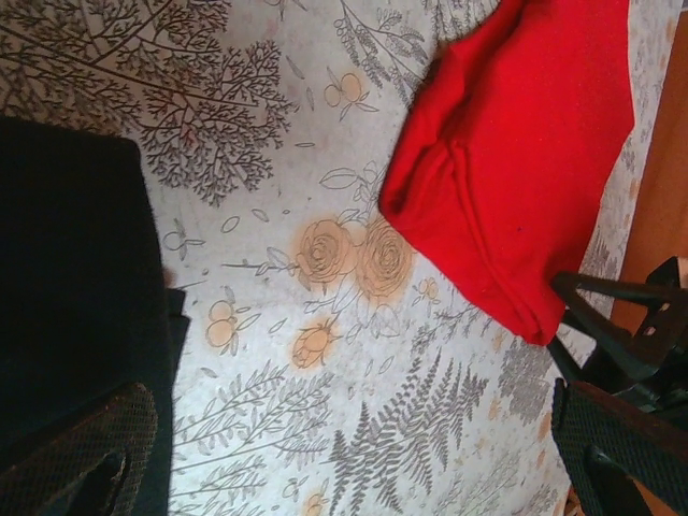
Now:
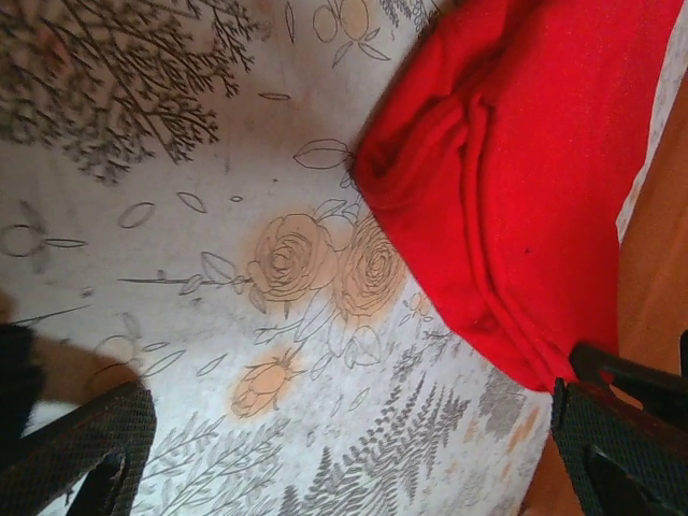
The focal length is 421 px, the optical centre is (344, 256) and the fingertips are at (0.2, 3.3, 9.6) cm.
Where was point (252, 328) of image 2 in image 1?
[302, 301]
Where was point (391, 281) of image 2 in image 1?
[401, 269]
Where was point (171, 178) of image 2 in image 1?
[248, 201]
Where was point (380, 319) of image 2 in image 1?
[395, 300]
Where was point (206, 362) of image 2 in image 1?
[274, 323]
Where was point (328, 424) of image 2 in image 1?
[363, 382]
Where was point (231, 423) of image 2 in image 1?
[293, 370]
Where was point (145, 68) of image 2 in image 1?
[231, 138]
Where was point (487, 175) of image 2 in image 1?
[475, 189]
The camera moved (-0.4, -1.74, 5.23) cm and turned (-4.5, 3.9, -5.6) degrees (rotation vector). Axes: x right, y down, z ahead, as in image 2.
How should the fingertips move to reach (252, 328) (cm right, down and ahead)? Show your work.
Same point in image 1: (302, 301)
Lens distortion: small
Corrected for the turn = (302, 301) rotated by (4.5, -3.9, 5.6) degrees = (271, 262)
Disparity in y = 262 − 328 = -66 px
Pixels from centre = 262 − 256 = 6 px
Depth = (focal length × move down − pixels from centre × move ahead) / disparity = (421 × (-1.74) − 6 × 5.23) / (-66) = (-732.54 − 31.38) / (-66) = -763.92 / (-66) = 11.6 cm
Right of the camera = (x − centre x) × depth / focal length = (252 − 344) × 11.6 / 421 = -2.5 cm
Down from the camera = (y − centre y) × depth / focal length = (328 − 256) × 11.6 / 421 = 2.0 cm
Offset = (right, down, depth) − fingertips = (-2.5, 2.0, 11.6) − (0.2, 3.3, 9.6) = (-2.7, -1.3, 2.0) cm
Is that point where the fingertips would close? no
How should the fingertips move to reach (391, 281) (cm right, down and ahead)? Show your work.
Same point in image 1: (401, 269)
Lens distortion: small
Corrected for the turn = (401, 269) rotated by (4.5, -3.9, 5.6) degrees = (372, 240)
Disparity in y = 240 − 281 = -41 px
Pixels from centre = 240 − 256 = -16 px
Depth = (focal length × move down − pixels from centre × move ahead) / disparity = (421 × (-1.74) − (-16) × 5.23) / (-41) = (-732.54 − (-83.68)) / (-41) = -648.86 / (-41) = 15.8 cm
Right of the camera = (x − centre x) × depth / focal length = (391 − 344) × 15.8 / 421 = 1.8 cm
Down from the camera = (y − centre y) × depth / focal length = (281 − 256) × 15.8 / 421 = 0.9 cm
Offset = (right, down, depth) − fingertips = (1.8, 0.9, 15.8) − (0.2, 3.3, 9.6) = (1.6, -2.4, 6.2) cm
Is that point where the fingertips would close? no
